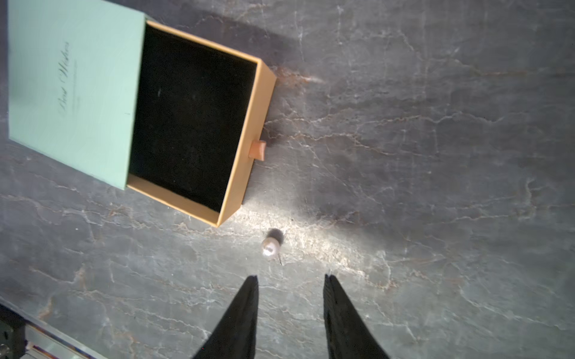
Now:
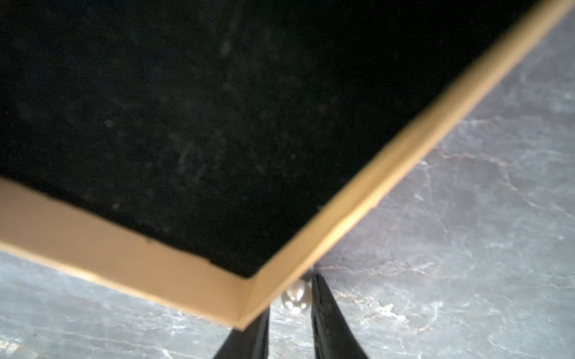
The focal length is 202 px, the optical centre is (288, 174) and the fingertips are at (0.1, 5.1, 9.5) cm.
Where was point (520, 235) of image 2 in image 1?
[398, 177]
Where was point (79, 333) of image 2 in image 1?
[156, 313]
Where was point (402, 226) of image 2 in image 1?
[316, 187]
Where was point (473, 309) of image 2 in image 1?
[415, 255]
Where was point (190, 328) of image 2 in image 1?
[217, 301]
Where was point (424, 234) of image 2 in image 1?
[333, 190]
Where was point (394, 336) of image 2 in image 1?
[368, 298]
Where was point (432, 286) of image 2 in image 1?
[365, 234]
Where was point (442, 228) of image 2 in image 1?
[341, 183]
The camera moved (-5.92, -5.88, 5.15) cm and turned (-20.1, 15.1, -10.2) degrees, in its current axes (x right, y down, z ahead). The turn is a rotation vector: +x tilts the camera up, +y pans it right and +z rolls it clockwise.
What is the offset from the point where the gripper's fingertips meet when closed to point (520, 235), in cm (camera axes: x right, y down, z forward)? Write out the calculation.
Same point in image 1: (398, 177)
Lens distortion: small
Corrected for the turn = (398, 177) rotated by (20.1, -15.1, 10.2) degrees = (343, 121)
Parallax in x = 343 − 520 = -177 px
Pixels from centre = 343 − 288 = 55 px
Depth = (focal length × move right − pixels from centre × move ahead) / parallax = (202 × (-5.92) − 55 × 5.15) / (-177) = (-1195.84 − 283.25) / (-177) = -1479.09 / (-177) = 8.4 cm
Right of the camera = (x − centre x) × depth / focal length = (520 − 288) × 8.4 / 202 = 9.6 cm
Down from the camera = (y − centre y) × depth / focal length = (235 − 174) × 8.4 / 202 = 2.5 cm
Offset = (right, down, depth) − fingertips = (9.6, 2.5, 8.4) − (0.1, 5.1, 9.5) = (9.5, -2.6, -1.1) cm
Between the fingers? no
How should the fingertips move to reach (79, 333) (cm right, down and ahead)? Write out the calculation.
Same point in image 1: (156, 313)
Lens distortion: small
Corrected for the turn = (156, 313) rotated by (20.1, -15.1, 10.2) degrees = (74, 216)
Parallax in y = 216 − 333 = -117 px
Pixels from centre = 216 − 174 = 42 px
Depth = (focal length × move down − pixels from centre × move ahead) / parallax = (202 × (-5.88) − 42 × 5.15) / (-117) = (-1187.76 − 216.3) / (-117) = -1404.06 / (-117) = 12.0 cm
Right of the camera ≈ -12.5 cm
Down from the camera ≈ 8.8 cm
Offset = (right, down, depth) − fingertips = (-12.5, 8.8, 12.0) − (0.1, 5.1, 9.5) = (-12.6, 3.7, 2.5) cm
Between the fingers? no
